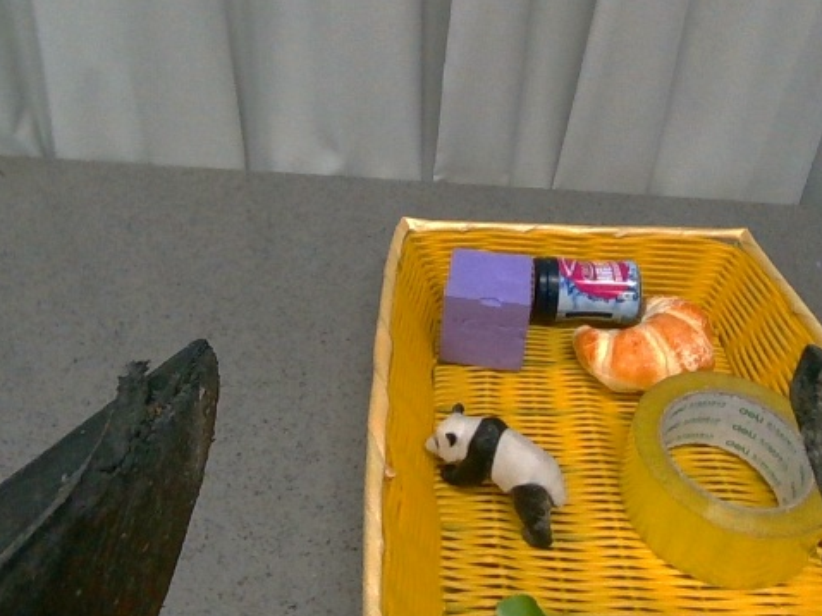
forward gap from the gripper tips along the tool axis to the yellow tray at <446, 553> = 0.153 m
TCP lateral offset to the yellow tray at <446, 553> = left: 0.004 m
Vertical TCP aim correction toward the yellow tray at <446, 553> (wrist cam) = down
